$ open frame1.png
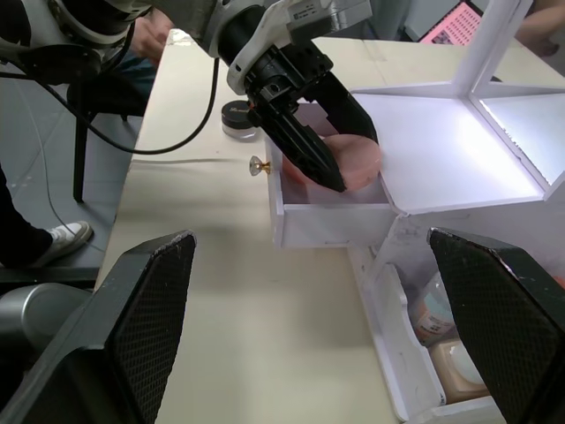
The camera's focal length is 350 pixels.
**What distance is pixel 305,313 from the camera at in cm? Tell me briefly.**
The depth is 31.5 centimetres.

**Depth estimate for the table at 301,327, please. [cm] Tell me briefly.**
Estimated at 30.6 centimetres.

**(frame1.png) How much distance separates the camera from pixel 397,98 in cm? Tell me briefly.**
It's roughly 34.6 centimetres from the lens.

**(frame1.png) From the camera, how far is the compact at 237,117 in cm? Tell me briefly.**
It's 46.0 centimetres away.

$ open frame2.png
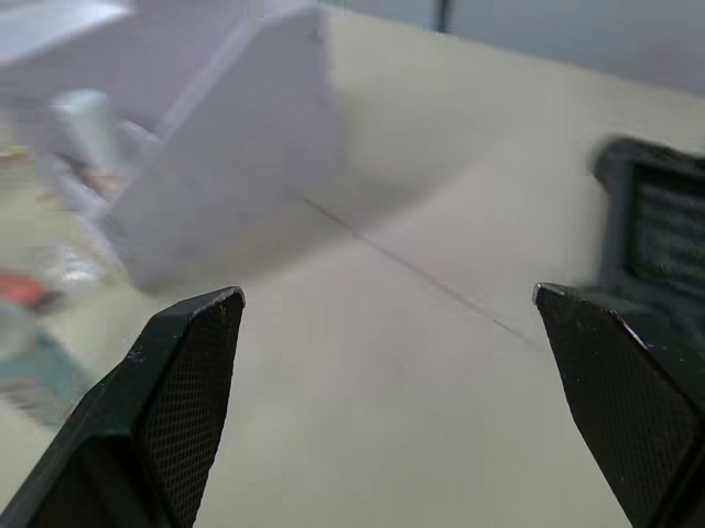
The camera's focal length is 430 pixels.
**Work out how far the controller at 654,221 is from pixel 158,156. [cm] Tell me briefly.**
Roughly 30.1 centimetres in a straight line.

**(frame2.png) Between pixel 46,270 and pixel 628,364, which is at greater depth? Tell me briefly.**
Looks like pixel 46,270.

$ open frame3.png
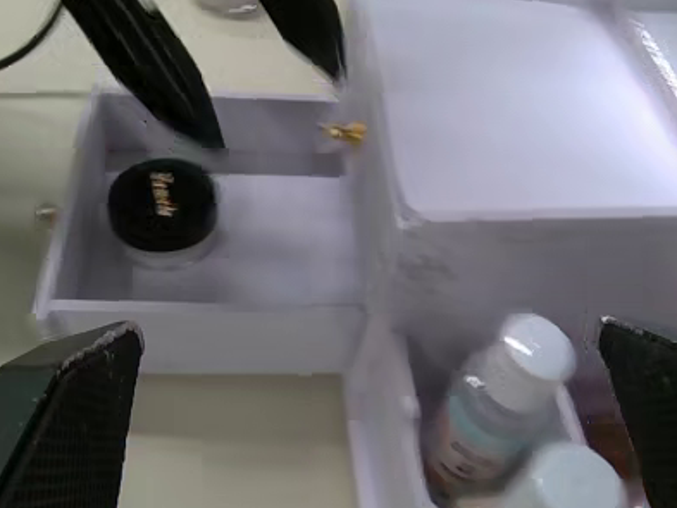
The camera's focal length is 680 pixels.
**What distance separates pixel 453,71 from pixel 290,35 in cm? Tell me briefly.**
It's about 6.9 centimetres.

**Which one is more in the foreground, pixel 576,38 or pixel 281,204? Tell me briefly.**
It's pixel 576,38.

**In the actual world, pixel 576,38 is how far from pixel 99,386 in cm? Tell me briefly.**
Around 29.6 centimetres, point to point.

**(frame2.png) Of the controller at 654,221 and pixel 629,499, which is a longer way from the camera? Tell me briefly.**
The controller at 654,221, it's more distant.

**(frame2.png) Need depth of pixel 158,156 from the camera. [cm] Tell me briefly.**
Somewhere near 25.5 centimetres.

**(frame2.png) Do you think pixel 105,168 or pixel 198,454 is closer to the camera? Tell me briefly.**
Pixel 198,454.

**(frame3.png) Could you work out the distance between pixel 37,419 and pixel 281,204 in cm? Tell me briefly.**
About 30.8 centimetres, straight-line.

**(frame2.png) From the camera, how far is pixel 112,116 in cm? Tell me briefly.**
Its depth is about 23.9 centimetres.

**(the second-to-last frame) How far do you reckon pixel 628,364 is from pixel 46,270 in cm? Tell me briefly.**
Around 36.7 centimetres.

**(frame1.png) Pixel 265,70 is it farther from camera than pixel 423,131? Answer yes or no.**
no

